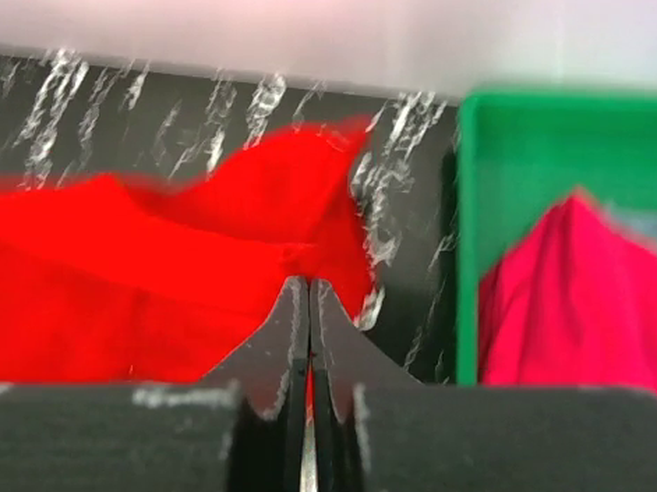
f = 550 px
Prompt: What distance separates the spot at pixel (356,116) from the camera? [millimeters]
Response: The camera is 508 millimeters from the spot at pixel (356,116).

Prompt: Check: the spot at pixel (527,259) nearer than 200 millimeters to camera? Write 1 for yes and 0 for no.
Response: 0

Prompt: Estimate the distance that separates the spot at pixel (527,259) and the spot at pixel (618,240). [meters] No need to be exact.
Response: It's about 0.06 meters.

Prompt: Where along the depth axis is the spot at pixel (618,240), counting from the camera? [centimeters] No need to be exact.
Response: About 37 centimeters.

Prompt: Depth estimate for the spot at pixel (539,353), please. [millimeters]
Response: 368 millimeters, roughly.

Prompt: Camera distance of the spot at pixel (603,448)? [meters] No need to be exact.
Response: About 0.03 meters.

